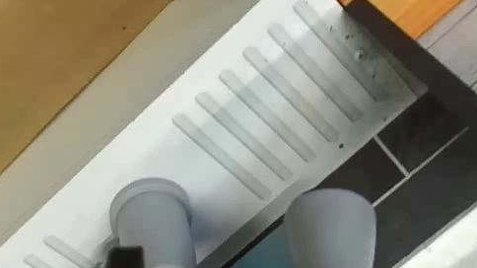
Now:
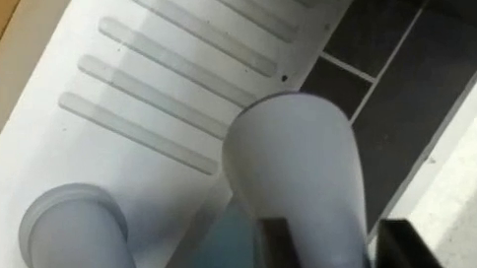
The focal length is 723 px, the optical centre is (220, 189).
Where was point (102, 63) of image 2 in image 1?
[213, 100]
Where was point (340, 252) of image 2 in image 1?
out of view
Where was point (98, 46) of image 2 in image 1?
[214, 88]
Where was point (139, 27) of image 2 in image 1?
[248, 82]
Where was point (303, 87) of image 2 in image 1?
[352, 157]
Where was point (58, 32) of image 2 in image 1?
[190, 70]
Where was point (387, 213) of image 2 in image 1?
out of view
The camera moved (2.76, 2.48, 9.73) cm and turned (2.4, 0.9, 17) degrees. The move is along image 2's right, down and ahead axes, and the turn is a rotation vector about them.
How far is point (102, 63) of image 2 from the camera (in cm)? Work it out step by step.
In image 1: (213, 100)
Lens distortion: small
With the camera's turn undone = (213, 100) rotated by (-2.4, -0.9, -17) degrees = (181, 138)
Parallax in x = 181 - 102 = 79 px
Pixels from centre = 181 - 220 = -39 px
Depth = (focal length * move right - pixels from centre * move ahead) / parallax = (723 * 2.76 - (-39) * 9.73) / 79 = (1995.48 - (-379.47)) / 79 = 2374.95 / 79 = 30.1 cm
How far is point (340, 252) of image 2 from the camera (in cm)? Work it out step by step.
In image 1: out of view, so can't triangulate
Depth by eye: about 15.8 cm
